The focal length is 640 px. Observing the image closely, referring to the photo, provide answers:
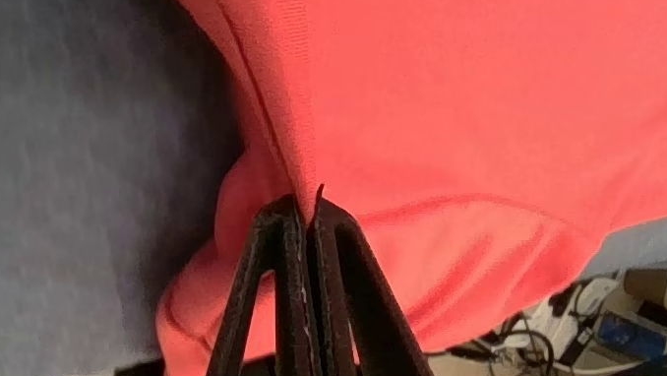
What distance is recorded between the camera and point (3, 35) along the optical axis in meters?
0.108

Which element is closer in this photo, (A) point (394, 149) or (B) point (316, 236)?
(B) point (316, 236)

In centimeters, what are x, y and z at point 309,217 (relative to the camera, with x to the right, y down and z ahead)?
(-0.5, 0.6, 12.5)

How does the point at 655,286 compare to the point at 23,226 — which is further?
the point at 655,286

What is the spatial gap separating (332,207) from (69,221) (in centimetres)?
5.8

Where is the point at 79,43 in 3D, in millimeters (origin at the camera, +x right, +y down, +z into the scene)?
(-48, -27, 116)

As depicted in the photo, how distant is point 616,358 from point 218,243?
1.471m

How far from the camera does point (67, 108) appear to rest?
0.121m

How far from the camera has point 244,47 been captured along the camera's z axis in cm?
11.5

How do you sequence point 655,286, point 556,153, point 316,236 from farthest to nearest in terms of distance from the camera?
point 655,286 > point 556,153 > point 316,236

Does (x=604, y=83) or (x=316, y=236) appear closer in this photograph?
(x=316, y=236)

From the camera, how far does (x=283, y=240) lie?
11.9 centimetres

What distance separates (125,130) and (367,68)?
0.064 metres

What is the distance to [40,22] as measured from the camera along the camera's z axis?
0.111 m

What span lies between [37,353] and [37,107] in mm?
70

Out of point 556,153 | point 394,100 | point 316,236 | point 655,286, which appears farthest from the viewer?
point 655,286

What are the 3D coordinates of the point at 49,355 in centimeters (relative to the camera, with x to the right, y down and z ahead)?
(-7.4, 4.4, 15.6)

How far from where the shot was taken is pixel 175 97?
0.135 m

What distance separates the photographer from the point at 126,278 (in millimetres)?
151

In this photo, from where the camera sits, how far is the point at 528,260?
24.5 centimetres

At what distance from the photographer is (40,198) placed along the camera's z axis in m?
0.129

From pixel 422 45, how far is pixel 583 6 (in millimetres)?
70

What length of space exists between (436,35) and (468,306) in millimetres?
99
